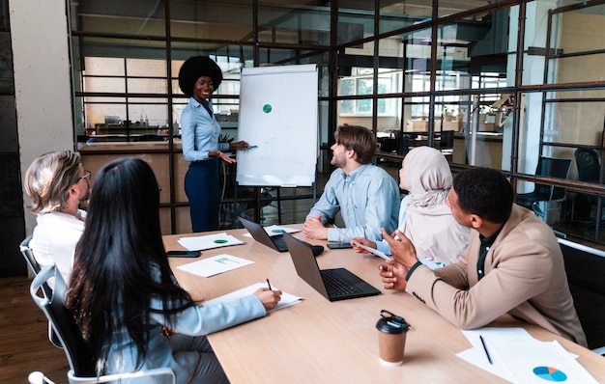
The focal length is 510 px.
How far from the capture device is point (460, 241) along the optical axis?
224 centimetres

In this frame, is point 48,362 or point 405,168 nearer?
point 405,168

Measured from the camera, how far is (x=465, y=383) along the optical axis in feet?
3.95

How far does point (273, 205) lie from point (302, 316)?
3320 millimetres

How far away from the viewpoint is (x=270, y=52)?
15.4 ft

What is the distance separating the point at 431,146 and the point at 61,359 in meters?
2.62

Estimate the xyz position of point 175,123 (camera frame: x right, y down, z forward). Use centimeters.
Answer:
(-111, -59, 448)

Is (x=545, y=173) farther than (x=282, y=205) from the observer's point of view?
No

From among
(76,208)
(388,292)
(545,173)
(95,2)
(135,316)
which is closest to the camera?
(135,316)

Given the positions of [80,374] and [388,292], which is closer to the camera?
[80,374]

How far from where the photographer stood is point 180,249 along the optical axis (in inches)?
96.2

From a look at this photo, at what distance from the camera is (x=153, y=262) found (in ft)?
4.75

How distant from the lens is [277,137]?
4.34 meters

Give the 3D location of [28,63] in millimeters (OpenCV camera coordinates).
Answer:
(-2140, -1008, 4008)

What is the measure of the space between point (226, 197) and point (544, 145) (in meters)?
2.86

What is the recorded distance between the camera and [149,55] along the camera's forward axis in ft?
14.3

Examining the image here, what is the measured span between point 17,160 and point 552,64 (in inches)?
154

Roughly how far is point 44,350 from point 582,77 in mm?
3238

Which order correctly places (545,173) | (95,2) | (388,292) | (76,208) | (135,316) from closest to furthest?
(135,316) → (388,292) → (76,208) → (545,173) → (95,2)

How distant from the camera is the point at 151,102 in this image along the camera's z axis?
14.5ft

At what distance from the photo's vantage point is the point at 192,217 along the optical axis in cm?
393

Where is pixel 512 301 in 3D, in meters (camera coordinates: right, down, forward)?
(0.60, 0.31, 1.47)

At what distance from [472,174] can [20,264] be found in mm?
4007
